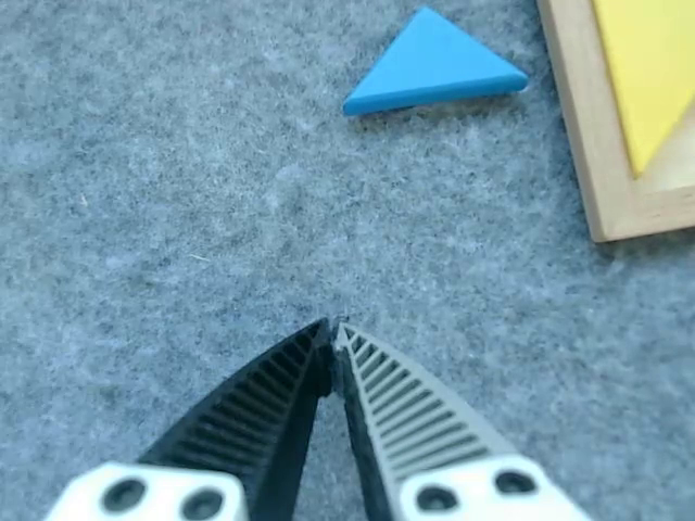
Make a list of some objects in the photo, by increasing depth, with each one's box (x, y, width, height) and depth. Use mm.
- wooden puzzle tray: [538, 0, 157, 242], 119 mm
- yellow triangle block: [594, 0, 101, 177], 119 mm
- blue triangle block: [343, 8, 185, 107], 126 mm

